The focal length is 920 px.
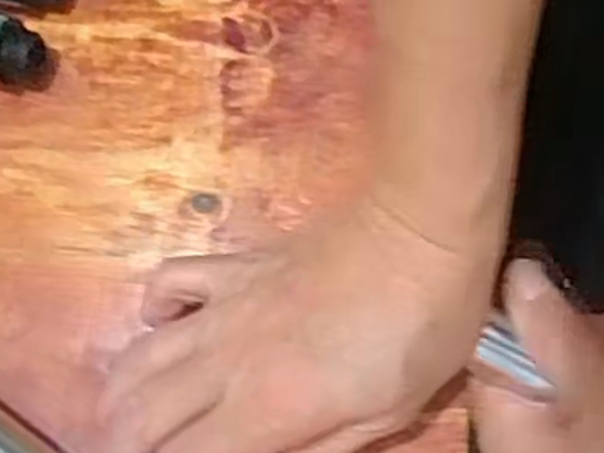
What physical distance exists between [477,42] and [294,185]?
0.413 feet

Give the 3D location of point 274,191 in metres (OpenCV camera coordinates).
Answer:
(-0.011, -0.013, 0.362)

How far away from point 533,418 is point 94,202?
0.188 m

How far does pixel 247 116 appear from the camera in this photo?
371 millimetres

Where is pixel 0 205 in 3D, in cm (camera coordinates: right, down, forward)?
(-11.9, -0.8, 37.1)

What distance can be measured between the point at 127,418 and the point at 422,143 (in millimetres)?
131

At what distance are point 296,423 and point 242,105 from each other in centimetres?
14.3

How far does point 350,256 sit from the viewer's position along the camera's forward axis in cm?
29.3

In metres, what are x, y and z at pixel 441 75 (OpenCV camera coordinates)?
(0.039, -0.041, 0.257)

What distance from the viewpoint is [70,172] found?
372mm

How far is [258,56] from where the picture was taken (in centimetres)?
37.8

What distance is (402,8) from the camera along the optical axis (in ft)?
0.819

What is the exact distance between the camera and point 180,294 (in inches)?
12.96

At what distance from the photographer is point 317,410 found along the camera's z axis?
28.3cm

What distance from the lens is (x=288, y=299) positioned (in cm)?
29.6

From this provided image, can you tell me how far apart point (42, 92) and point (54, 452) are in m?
0.144

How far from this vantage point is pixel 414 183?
0.275 metres
